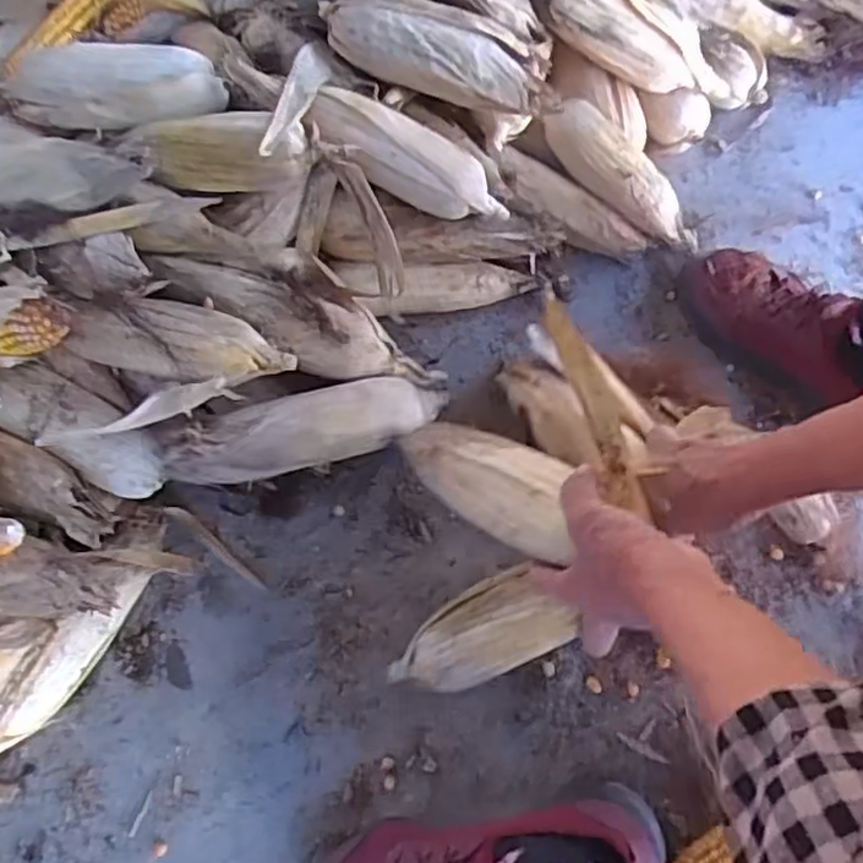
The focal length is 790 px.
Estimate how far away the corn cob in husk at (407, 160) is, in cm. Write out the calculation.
Endpoints: (313, 103), (508, 215)
Physical size ≈ 19.1 cm
Size in the image = √((508 − 313)² + (215 − 103)²) = 225 px
Depth = focal length × physical size / size in the image = 790 × 19.1 / 225 = 67.1 cm
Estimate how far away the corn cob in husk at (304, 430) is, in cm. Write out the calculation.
Endpoints: (161, 463), (447, 396)
Physical size ≈ 24.5 cm
Size in the image = √((447 − 161)² + (463 − 396)²) = 294 px
Depth = focal length × physical size / size in the image = 790 × 24.5 / 294 = 65.8 cm
